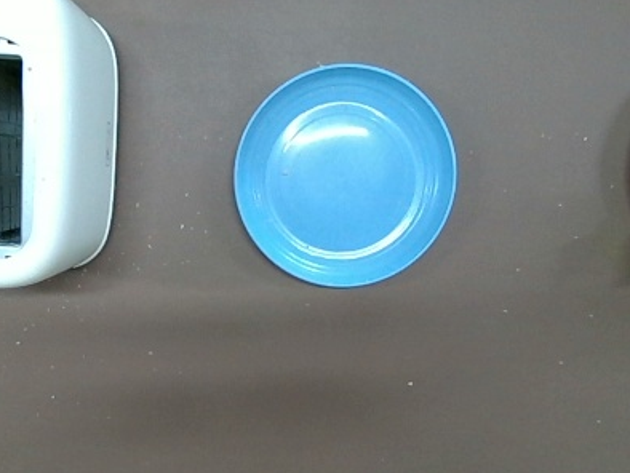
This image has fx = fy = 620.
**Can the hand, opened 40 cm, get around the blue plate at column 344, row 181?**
yes

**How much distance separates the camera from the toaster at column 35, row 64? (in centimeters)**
41.5 cm

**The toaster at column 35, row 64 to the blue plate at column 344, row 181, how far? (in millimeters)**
290 mm

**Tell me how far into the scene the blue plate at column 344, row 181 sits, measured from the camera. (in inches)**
22.6 in

